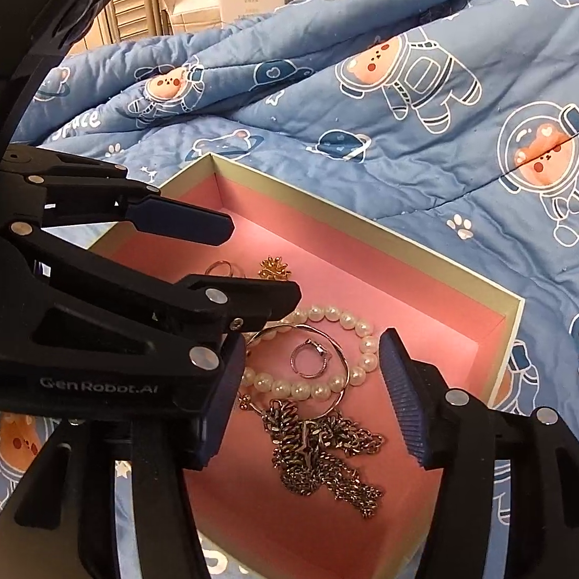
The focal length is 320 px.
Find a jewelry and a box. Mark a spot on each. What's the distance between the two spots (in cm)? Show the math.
Jewelry: pixel (324, 354), depth ≈ 15.9 cm
Box: pixel (458, 321), depth ≈ 15.8 cm
Offset across the image ≈ 7.4 cm
Depth offset = 15.9 - 15.8 = 0.1 cm
Straight-line distance = √(offset across the image² + depth offset²) = √(7.4² + 0.1²) = 7.4 cm
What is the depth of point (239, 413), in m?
0.139
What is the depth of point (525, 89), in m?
0.164
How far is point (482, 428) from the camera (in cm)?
6.2
